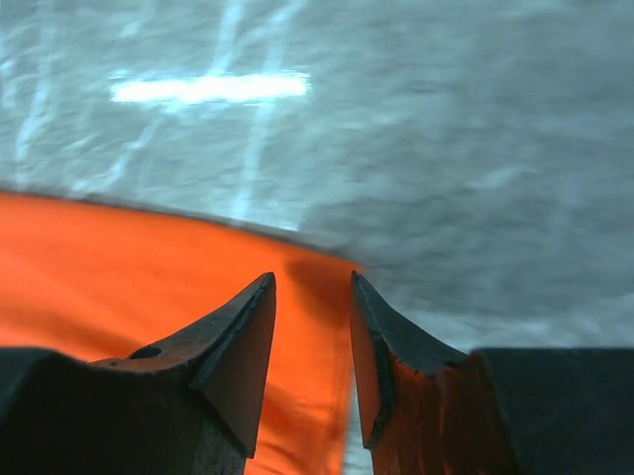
The horizontal offset in the image from the tool tip to the orange cloth at (100, 281) is 107 mm to the left.
The orange cloth at (100, 281) is at a depth of 193 mm.
